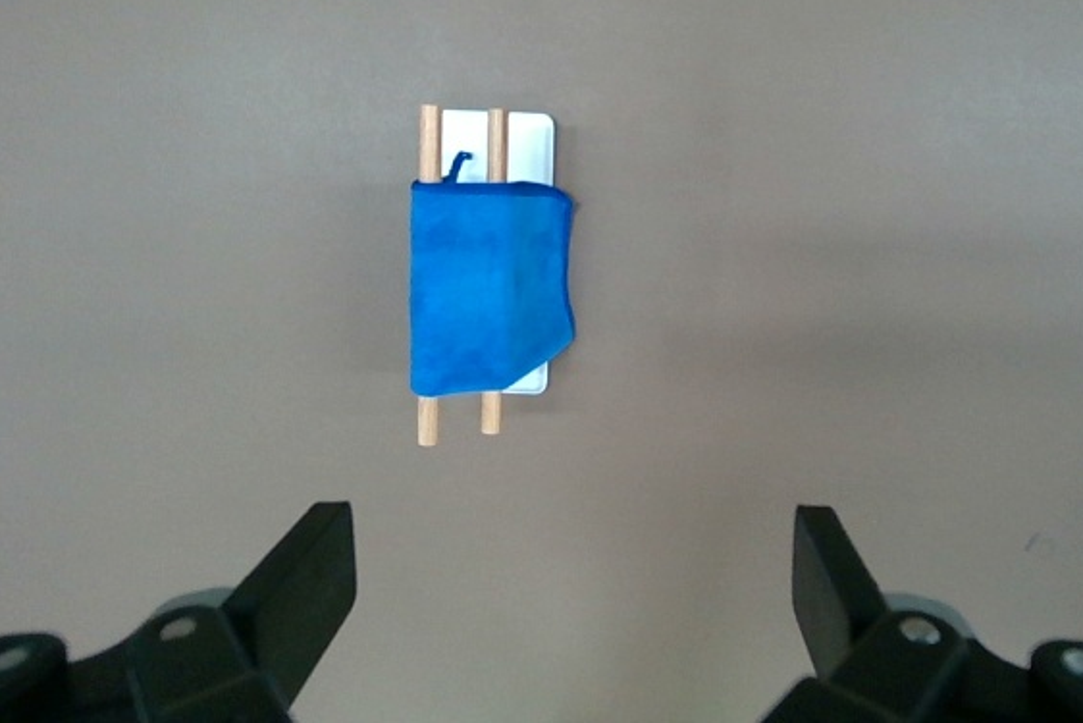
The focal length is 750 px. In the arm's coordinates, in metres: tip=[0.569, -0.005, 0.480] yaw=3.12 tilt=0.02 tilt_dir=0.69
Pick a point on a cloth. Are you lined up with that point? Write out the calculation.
Cloth: at (488, 249)
Where the gripper would land: (618, 282)
Offset right in the picture ≈ -0.089 m
Offset up in the picture ≈ 0.039 m
Picture right, in the arm's axes = (cos(yaw), sin(yaw)) = (cos(3.12), sin(3.12)) = (-1.000, 0.022)
Picture up, in the arm's axes = (-sin(yaw), cos(yaw)) = (-0.022, -1.000)
Move = offset right · picture right + offset up · picture up = -0.089 · (-1.000, 0.022) + 0.039 · (-0.022, -1.000) = (0.088, -0.041) m
New position = tip + move = (0.569, -0.005) + (0.088, -0.041) = (0.657, -0.046) m
Distance to move = √(0.088² + (-0.041)²) = 0.097 m
Lined up (within 0.02 m)? 0.097 ≥ 0.02, so no
